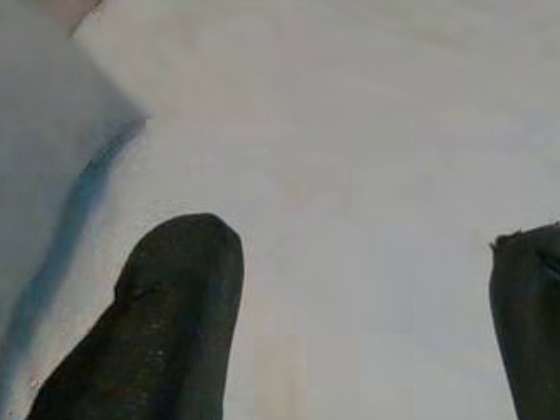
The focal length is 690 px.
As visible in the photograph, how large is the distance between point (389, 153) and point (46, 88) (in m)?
0.26

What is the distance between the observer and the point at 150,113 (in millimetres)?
648

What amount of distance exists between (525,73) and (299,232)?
318 millimetres

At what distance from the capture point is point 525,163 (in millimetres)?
511

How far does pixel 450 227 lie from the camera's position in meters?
0.45

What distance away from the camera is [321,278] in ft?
1.39

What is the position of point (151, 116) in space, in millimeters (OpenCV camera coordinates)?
(-118, -86, 640)

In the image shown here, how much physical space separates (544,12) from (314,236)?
19.06 inches

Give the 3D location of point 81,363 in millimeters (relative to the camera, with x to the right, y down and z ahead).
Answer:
(-20, 15, 70)

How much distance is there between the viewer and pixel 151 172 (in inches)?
21.75

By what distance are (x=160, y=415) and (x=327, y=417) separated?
0.29 meters

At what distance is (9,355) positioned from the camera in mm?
376

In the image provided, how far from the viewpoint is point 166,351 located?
2.69 inches

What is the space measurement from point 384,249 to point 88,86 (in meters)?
0.25

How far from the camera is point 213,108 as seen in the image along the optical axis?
2.108ft

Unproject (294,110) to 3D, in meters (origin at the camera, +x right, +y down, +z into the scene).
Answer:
(0.014, -0.090, 0.623)

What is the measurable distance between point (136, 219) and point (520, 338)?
0.43 meters

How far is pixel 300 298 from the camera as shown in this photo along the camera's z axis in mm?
410
